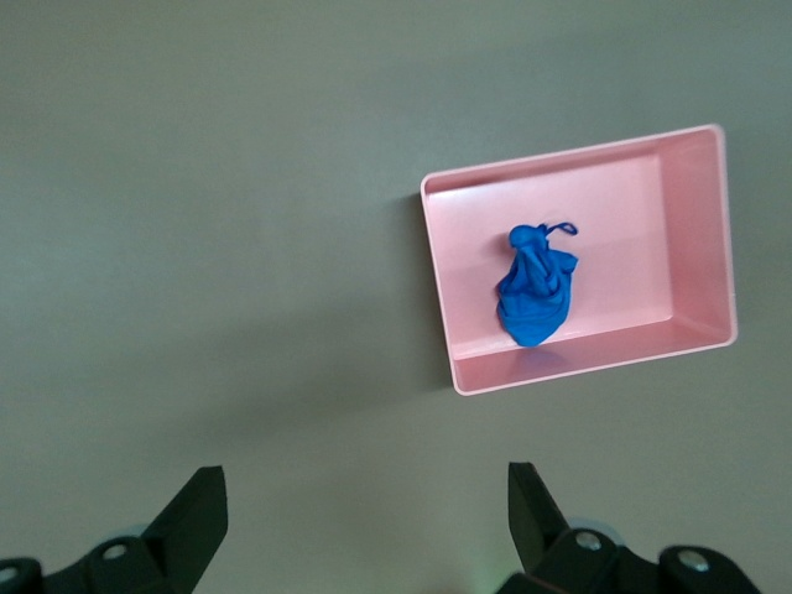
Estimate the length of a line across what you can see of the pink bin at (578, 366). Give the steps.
Real size ≈ 32.7 cm
Edge pixels: (437, 286), (729, 236)
Size in pixels = √((729 − 437)² + (286 − 236)²) = 296 px
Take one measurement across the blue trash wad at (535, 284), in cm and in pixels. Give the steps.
Real size ≈ 15.4 cm
Edge pixels: (525, 347), (546, 224)
Size in pixels = √((546 − 525)² + (347 − 224)²) = 125 px
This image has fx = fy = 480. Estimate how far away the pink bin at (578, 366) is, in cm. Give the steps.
Distance from the camera = focal length × real size / size in pixels = 480 × 32.7 / 296 = 53.0 cm
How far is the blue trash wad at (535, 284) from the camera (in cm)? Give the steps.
Distance from the camera = focal length × real size / size in pixels = 480 × 15.4 / 125 = 59.1 cm
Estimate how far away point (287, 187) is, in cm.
57.0
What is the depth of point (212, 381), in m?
0.604
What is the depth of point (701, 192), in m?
0.535
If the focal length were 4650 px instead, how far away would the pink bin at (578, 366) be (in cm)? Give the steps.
Distance from the camera = focal length × real size / size in pixels = 4650 × 32.7 / 296 = 513.7 cm
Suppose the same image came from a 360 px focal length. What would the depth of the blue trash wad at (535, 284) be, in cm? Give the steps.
Distance from the camera = focal length × real size / size in pixels = 360 × 15.4 / 125 = 44.4 cm
